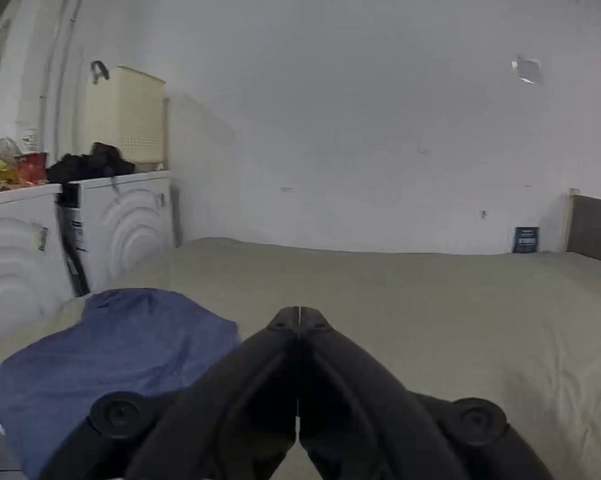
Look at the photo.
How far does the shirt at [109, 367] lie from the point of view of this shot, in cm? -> 38.4cm.
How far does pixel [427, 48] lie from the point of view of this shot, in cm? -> 87.8cm.
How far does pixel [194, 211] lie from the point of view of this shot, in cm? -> 133.5cm.
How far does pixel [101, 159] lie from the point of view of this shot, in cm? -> 76.0cm.
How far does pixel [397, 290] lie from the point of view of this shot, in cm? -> 76.3cm.
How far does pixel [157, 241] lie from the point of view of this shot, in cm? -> 111.8cm.
